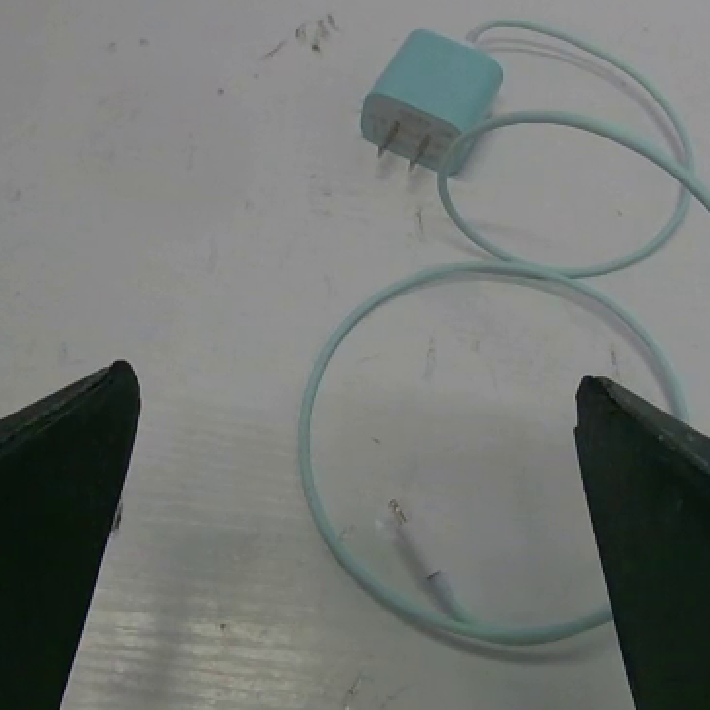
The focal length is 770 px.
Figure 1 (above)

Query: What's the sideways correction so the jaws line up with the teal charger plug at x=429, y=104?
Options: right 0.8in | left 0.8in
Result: right 0.8in
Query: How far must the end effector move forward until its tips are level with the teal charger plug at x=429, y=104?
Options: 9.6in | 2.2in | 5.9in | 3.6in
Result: 5.9in
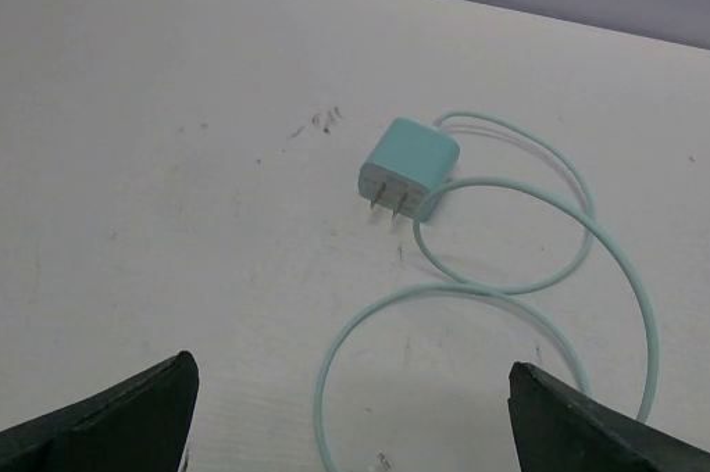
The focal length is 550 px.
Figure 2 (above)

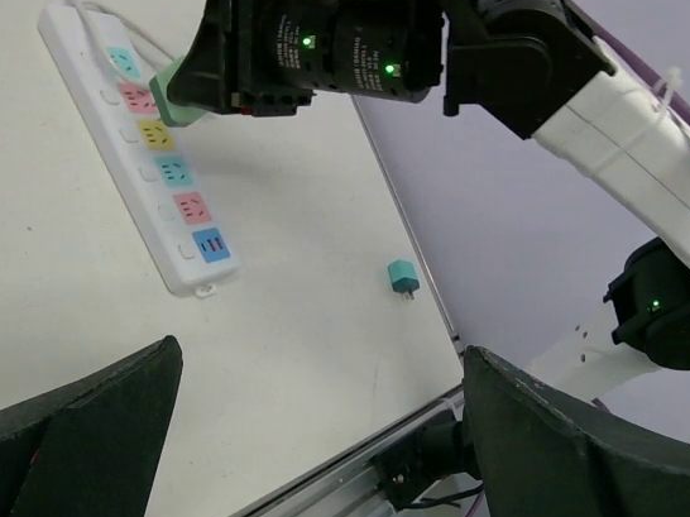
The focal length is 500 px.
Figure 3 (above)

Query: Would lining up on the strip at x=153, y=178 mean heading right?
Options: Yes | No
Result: No
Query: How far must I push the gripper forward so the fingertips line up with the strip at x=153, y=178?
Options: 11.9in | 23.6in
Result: 11.9in
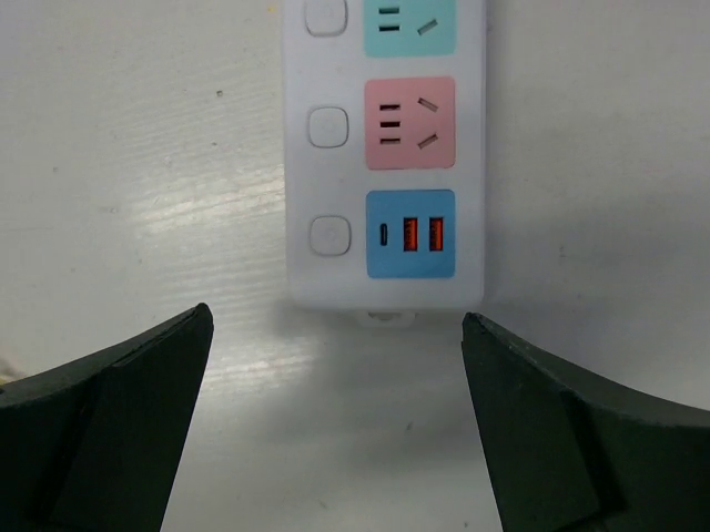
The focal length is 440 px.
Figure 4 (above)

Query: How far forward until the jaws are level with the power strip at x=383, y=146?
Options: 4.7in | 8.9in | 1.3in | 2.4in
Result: 2.4in
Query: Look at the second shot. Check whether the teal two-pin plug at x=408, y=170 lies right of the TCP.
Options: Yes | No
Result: Yes
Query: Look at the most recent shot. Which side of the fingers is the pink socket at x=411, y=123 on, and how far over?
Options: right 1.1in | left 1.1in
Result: right 1.1in
